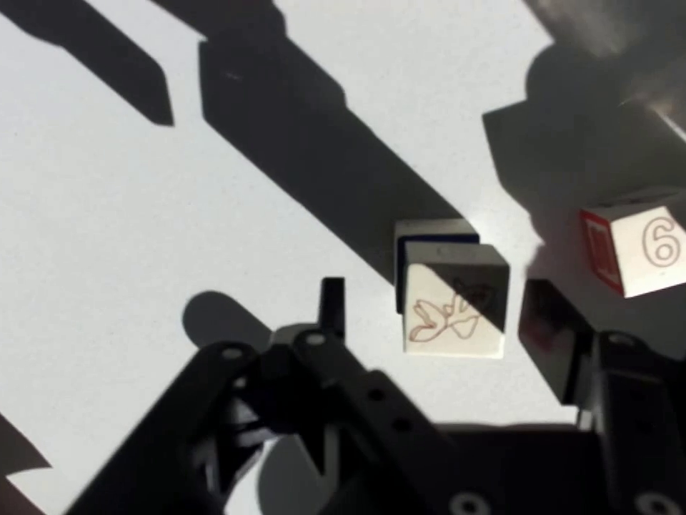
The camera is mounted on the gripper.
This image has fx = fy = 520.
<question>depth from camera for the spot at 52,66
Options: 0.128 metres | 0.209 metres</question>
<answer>0.209 metres</answer>
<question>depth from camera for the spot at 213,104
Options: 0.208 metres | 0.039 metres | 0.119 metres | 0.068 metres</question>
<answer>0.208 metres</answer>
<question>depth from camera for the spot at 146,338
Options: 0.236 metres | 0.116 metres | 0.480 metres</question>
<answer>0.236 metres</answer>
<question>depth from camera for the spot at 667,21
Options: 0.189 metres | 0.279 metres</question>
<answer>0.189 metres</answer>
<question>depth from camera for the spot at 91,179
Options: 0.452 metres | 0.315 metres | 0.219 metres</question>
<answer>0.219 metres</answer>
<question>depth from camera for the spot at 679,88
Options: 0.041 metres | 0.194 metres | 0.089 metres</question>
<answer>0.194 metres</answer>
